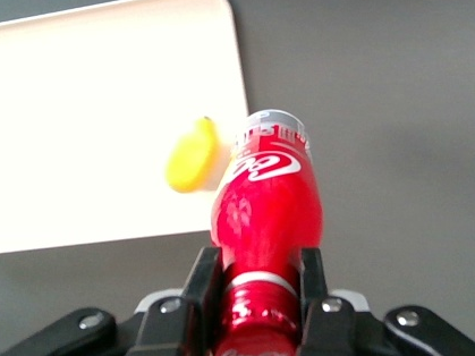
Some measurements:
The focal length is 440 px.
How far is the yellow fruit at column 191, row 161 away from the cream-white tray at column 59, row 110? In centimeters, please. Looks like 17.2 cm.
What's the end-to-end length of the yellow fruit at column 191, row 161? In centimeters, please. I'd put the yellow fruit at column 191, row 161 at 8.2 cm.
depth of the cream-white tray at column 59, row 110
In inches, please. Roughly 19.5 in.
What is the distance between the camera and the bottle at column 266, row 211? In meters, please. It's roughly 0.155 m from the lens.
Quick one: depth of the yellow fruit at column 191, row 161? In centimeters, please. That's 45.5 cm.
